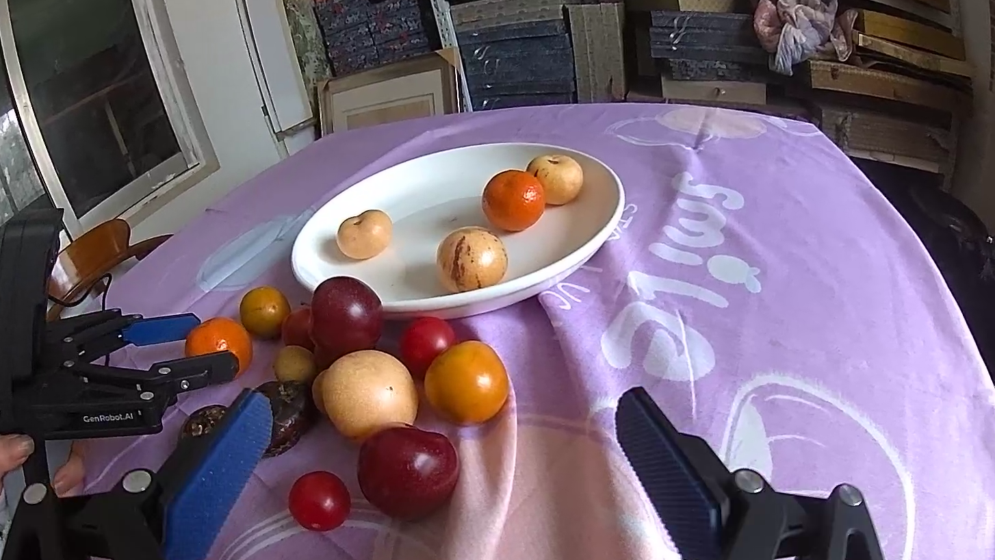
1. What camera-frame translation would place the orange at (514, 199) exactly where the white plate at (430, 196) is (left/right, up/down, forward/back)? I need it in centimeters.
6.2 cm to the left, 2.3 cm up and 11.1 cm forward.
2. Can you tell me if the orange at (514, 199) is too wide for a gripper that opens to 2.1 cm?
Yes.
